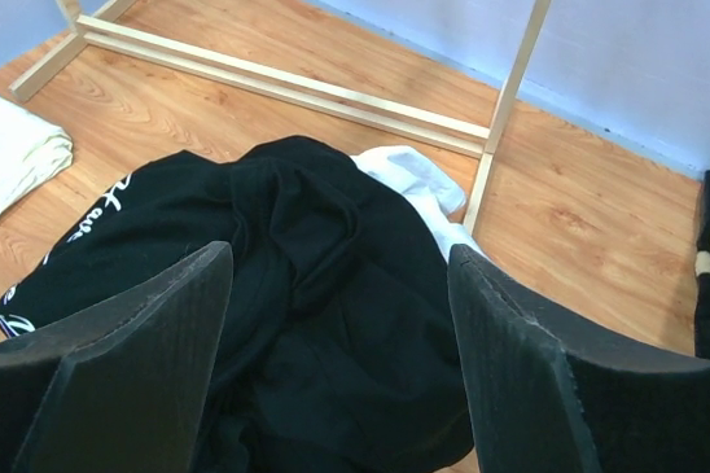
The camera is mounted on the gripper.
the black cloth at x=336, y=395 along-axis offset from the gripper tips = 0.8cm.
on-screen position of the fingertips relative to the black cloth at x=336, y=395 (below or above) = Above.
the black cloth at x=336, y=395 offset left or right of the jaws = Left: 0.6cm.
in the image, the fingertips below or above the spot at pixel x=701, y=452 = Above.
